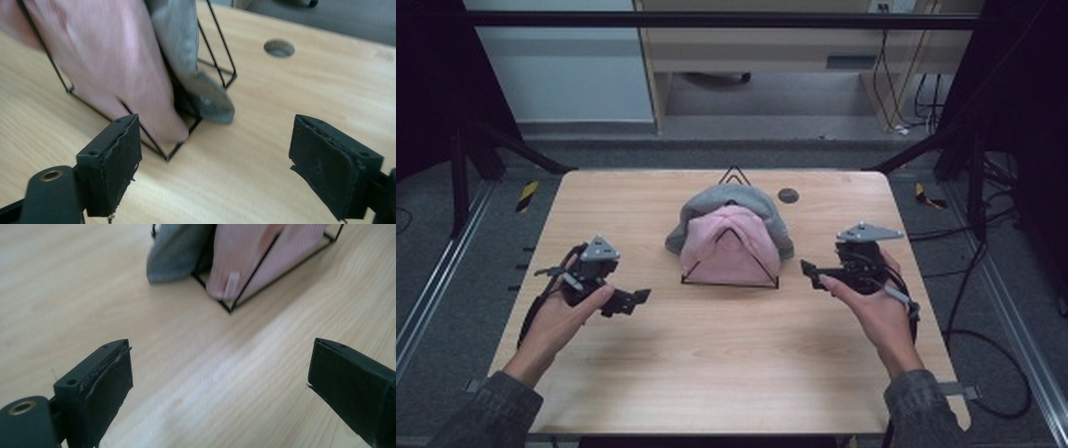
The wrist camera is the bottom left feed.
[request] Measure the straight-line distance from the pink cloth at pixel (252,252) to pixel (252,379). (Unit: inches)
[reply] About 4.3in, straight-line.
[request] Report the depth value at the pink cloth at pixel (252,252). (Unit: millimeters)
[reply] 167mm or so.
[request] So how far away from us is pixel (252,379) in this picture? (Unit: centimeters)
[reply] I'd estimate 18.5cm.
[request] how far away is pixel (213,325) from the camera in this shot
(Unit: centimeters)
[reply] Estimated at 21.1cm.
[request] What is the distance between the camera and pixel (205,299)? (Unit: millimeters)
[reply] 226mm or so.
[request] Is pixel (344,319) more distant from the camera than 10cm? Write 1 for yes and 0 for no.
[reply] 1
